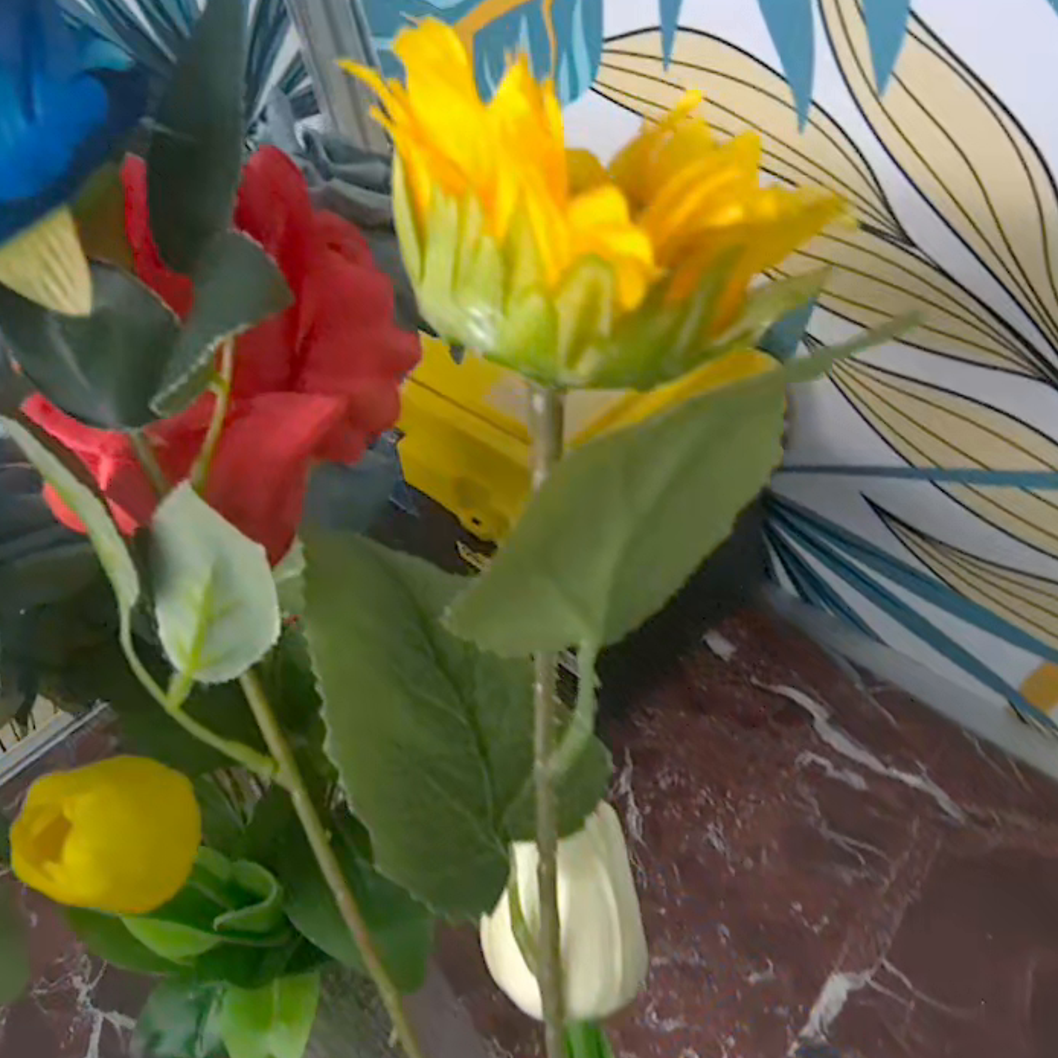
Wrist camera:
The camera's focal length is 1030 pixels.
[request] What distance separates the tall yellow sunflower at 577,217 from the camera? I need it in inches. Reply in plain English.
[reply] Seen from the camera, the tall yellow sunflower at 577,217 lies at a depth of 5.5in.
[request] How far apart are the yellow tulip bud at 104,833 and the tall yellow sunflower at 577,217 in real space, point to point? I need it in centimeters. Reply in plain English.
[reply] The yellow tulip bud at 104,833 and the tall yellow sunflower at 577,217 are 16.0cm apart.
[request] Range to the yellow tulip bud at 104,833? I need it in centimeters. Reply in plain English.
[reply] The yellow tulip bud at 104,833 appears at a camera distance of 22.2cm.
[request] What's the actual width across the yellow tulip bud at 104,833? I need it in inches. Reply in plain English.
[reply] Measured across, the yellow tulip bud at 104,833 comes to 1.6in.
